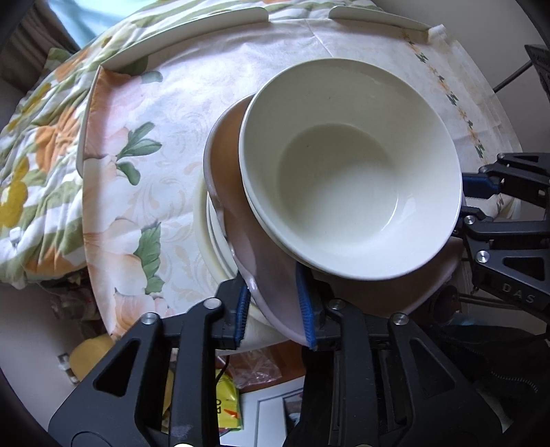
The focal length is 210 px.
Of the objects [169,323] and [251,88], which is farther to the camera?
[251,88]

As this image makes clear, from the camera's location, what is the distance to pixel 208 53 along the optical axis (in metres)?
0.192

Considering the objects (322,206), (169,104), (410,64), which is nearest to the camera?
(322,206)

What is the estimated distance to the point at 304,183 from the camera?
0.367ft

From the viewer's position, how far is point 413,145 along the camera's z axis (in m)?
0.095

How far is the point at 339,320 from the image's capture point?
0.230 ft

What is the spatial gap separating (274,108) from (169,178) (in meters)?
0.125

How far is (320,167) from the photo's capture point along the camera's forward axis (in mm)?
113

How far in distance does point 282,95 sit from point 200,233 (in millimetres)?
114

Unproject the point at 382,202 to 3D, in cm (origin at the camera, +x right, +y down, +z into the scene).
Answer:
(6.0, -0.6, 10.8)

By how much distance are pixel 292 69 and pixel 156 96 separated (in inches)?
7.37

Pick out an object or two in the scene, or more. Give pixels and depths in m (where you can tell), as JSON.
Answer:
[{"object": "bench", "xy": [179, 113], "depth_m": 0.181}, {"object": "flowered quilt", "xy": [34, 155]}]

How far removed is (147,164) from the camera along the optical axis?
0.173 m

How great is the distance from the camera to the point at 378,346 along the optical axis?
6.1 cm

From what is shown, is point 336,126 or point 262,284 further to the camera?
point 336,126

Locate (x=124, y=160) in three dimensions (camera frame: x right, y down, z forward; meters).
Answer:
(-0.154, -0.054, 0.172)

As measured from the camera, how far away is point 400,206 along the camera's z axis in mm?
104

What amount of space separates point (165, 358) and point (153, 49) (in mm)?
316
